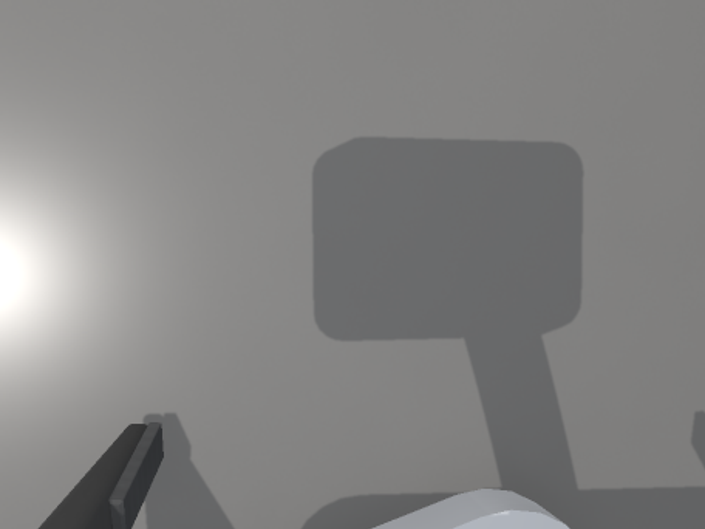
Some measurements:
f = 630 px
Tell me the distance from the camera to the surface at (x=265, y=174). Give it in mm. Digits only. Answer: 119
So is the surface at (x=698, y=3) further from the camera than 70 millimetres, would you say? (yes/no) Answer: yes
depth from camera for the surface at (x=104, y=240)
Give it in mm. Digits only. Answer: 112
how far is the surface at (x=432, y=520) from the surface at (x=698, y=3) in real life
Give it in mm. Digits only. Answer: 120
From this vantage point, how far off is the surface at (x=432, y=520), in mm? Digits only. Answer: 121
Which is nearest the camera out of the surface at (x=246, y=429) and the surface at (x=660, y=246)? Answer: surface at (x=246, y=429)
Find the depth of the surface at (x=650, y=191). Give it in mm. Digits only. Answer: 138
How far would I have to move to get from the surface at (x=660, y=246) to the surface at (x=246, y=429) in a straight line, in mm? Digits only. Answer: 95
